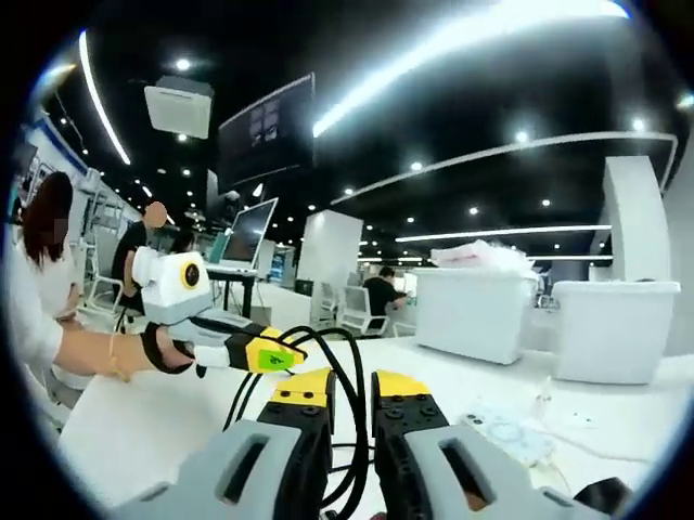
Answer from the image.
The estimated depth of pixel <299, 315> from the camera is two hundred thirteen centimetres.
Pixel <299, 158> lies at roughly sixty-six centimetres from the camera.
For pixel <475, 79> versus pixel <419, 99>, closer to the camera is pixel <475, 79>.
